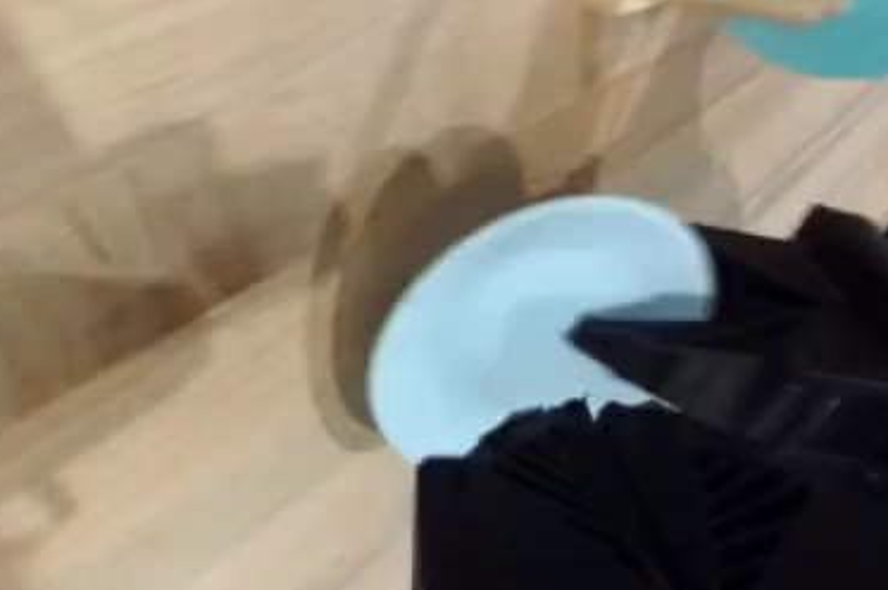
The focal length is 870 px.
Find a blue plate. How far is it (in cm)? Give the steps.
Location: (474, 358)
Endpoints: (369, 367), (710, 269)
Size in the image = √((710 - 369)² + (367 - 269)²) = 355 px
Actual size ≈ 11.2 cm
Distance from the camera = focal length · actual size / size in the image = 870 · 11.2 / 355 = 27.4 cm
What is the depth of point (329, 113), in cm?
22.6
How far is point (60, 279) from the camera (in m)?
0.189
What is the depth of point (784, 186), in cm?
56.9
